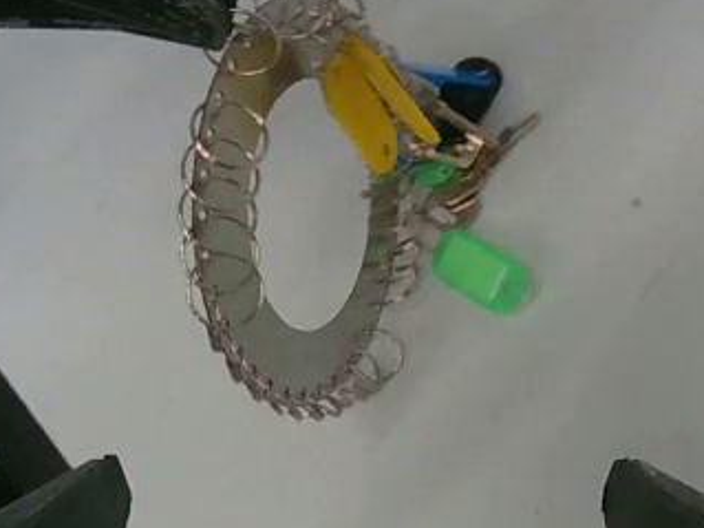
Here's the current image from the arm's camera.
1. If this picture were projected onto a translucent screen, which side would the green tag at (x=473, y=264) be on for someone watching from behind it: right or left?
Left.
2. Suppose the picture is rotated 270 degrees counterclockwise. Is the green tag at (x=473, y=264) then in the top or bottom half?
Bottom.
